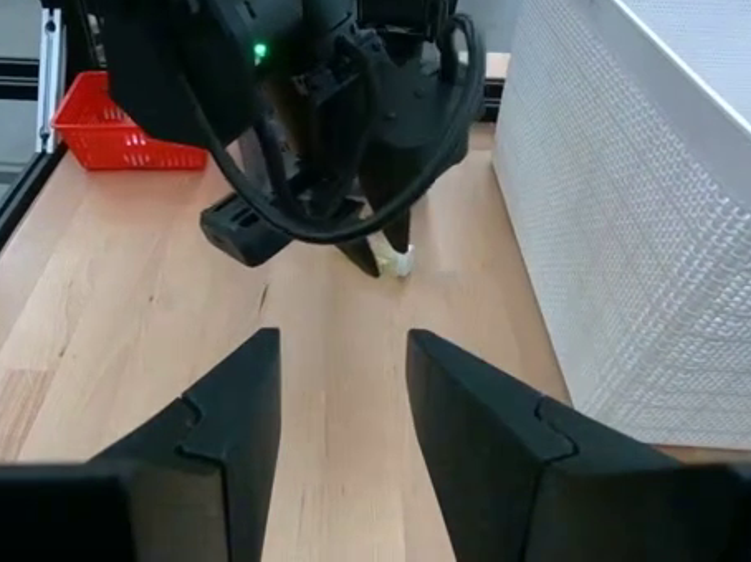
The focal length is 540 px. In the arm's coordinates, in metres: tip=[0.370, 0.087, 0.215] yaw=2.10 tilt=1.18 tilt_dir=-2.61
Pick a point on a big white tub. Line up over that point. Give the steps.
Big white tub: pixel (667, 166)
Where the gripper would land: below the image
Error right in the image: about 0.156 m
Error up in the image: about 0.143 m
Image right, in the arm's axes = (cos(yaw), sin(yaw)) = (cos(2.10), sin(2.10)) = (-0.505, 0.863)
Image up, in the arm's axes = (-sin(yaw), cos(yaw)) = (-0.863, -0.505)
Move = error right * image right + error up * image up = 0.156 * (-0.505, 0.863) + 0.143 * (-0.863, -0.505) = (-0.202, 0.062) m
Target = tip + move = (0.370, 0.087) + (-0.202, 0.062) = (0.168, 0.149) m
Distance to move = sqrt((-0.202)^2 + 0.062^2) = 0.211 m
Lined up already (within 0.02 m)? 0.211 >= 0.02, so no
